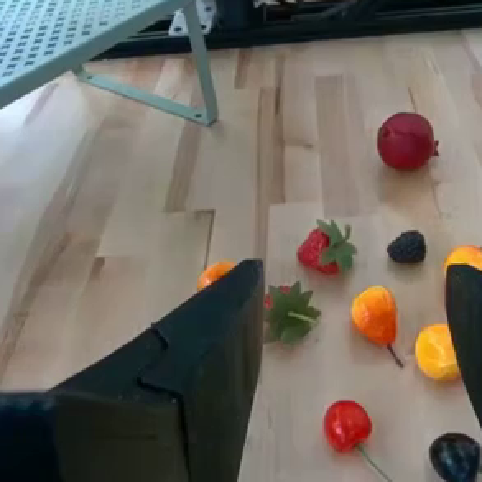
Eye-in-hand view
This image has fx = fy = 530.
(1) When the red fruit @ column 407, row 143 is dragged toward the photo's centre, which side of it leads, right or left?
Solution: left
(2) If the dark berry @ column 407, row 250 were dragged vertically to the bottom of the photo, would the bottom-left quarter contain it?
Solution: no
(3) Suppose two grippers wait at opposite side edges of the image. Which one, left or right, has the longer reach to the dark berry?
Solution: left
